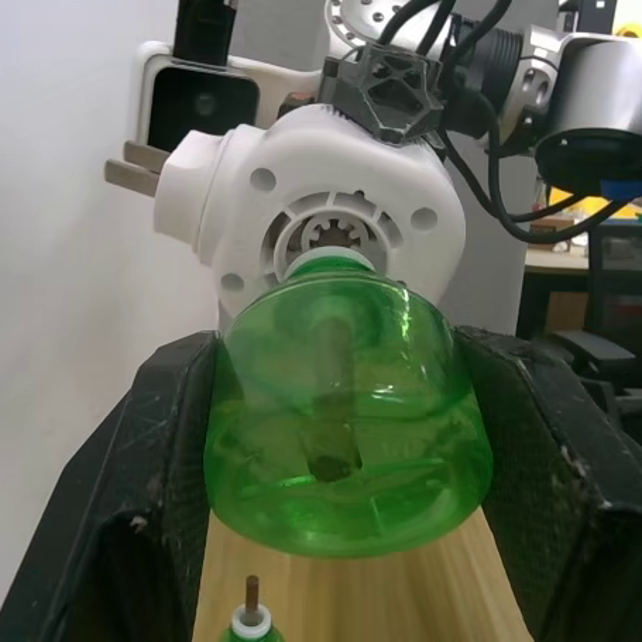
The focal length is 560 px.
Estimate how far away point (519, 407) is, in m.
0.071
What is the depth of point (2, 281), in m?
0.266
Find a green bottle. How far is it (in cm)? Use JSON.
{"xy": [349, 450], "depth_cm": 8.0}
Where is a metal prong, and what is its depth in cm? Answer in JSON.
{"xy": [123, 175], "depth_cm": 20.3}
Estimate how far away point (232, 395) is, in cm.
8.5
